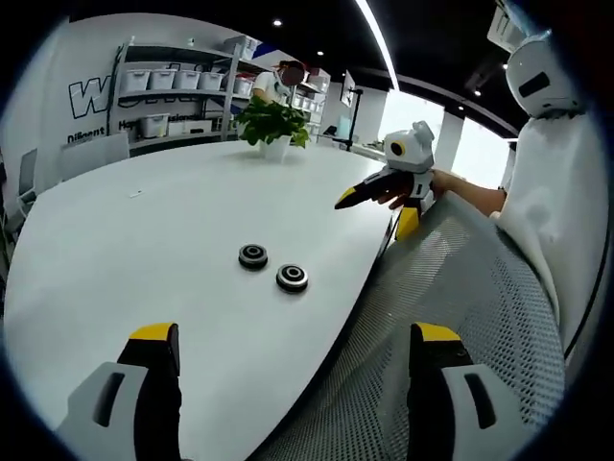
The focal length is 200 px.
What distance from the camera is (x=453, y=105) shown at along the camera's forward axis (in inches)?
137.89

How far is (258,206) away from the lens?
46.9cm

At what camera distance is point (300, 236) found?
0.387 meters

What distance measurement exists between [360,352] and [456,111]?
640.1cm

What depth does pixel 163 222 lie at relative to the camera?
338 mm

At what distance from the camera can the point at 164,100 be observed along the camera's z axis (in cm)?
170.9

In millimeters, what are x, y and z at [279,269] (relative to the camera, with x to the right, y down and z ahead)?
(-32, 47, 274)

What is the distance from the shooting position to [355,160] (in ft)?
4.590

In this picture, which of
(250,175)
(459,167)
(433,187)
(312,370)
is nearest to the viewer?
(312,370)

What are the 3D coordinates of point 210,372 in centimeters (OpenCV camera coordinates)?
(-9.0, 13.3, 15.0)

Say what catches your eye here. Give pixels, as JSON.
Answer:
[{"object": "grey mesh", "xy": [451, 289]}]

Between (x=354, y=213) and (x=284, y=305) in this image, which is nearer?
(x=284, y=305)

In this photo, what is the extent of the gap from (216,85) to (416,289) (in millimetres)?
2700

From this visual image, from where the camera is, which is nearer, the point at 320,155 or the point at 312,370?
the point at 312,370

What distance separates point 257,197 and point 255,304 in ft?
1.094

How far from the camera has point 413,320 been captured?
189 mm

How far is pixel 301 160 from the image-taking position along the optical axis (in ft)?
3.305

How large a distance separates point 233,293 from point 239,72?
11.611 feet
